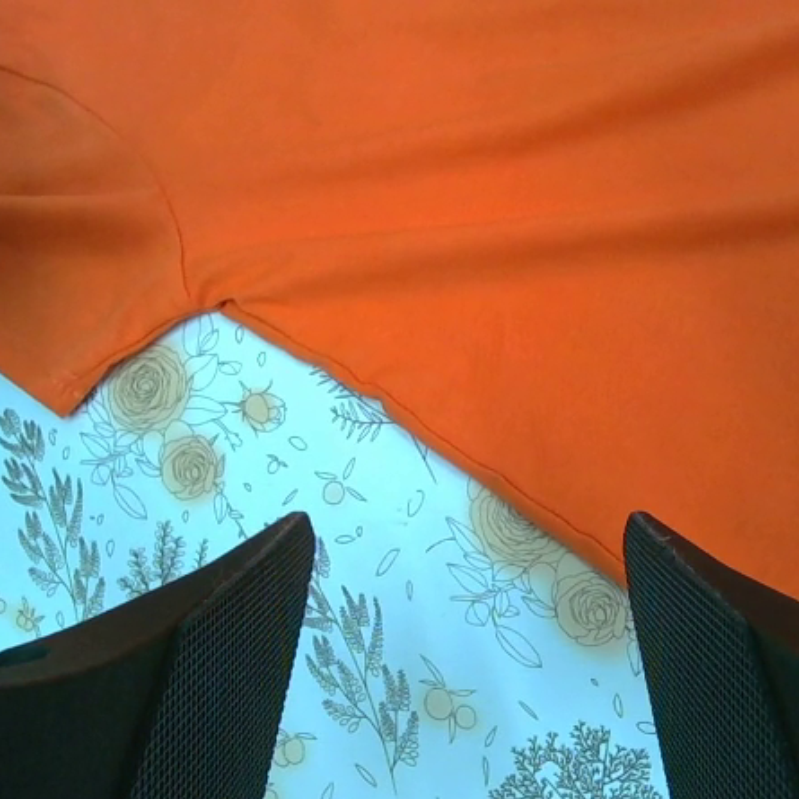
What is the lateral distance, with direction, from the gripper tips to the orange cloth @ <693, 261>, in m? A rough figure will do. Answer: 0.08 to the right
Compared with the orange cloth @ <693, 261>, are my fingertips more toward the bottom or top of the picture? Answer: bottom
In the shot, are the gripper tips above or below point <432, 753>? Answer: above
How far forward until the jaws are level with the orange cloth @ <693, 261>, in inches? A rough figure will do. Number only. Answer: 5
